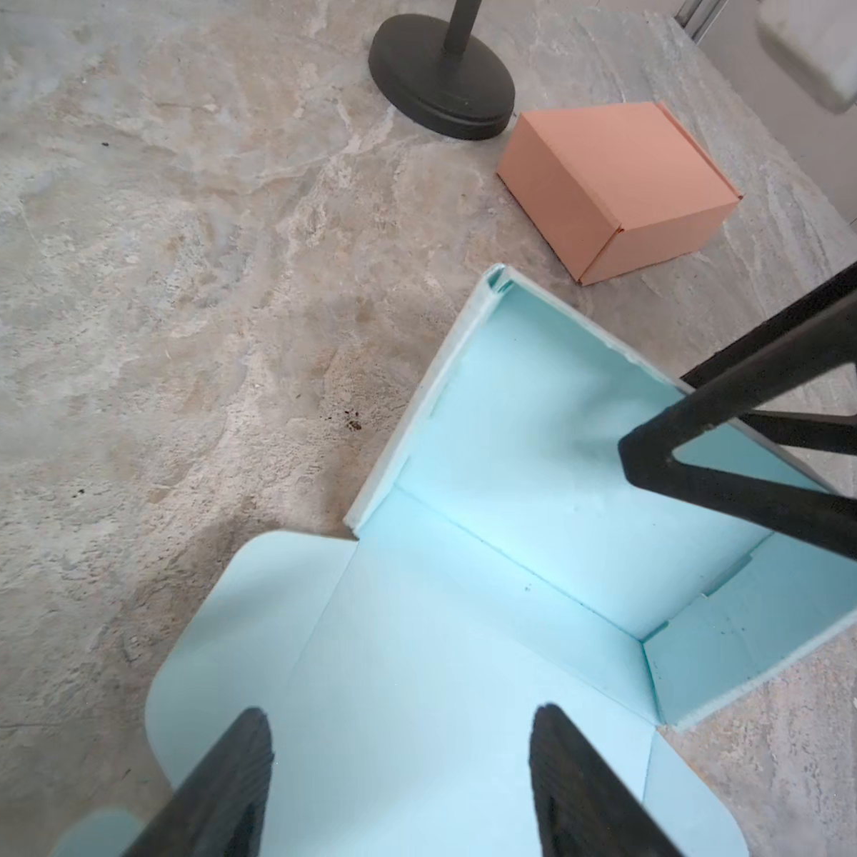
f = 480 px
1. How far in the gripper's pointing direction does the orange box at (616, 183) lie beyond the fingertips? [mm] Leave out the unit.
287
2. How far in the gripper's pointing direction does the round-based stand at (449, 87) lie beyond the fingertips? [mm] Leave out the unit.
358
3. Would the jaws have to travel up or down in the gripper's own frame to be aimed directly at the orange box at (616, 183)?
up
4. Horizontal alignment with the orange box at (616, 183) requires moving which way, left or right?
right
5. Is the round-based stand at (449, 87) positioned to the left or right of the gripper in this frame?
right
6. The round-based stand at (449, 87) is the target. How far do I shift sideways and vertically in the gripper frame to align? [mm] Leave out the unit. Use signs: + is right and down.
(41, -155)
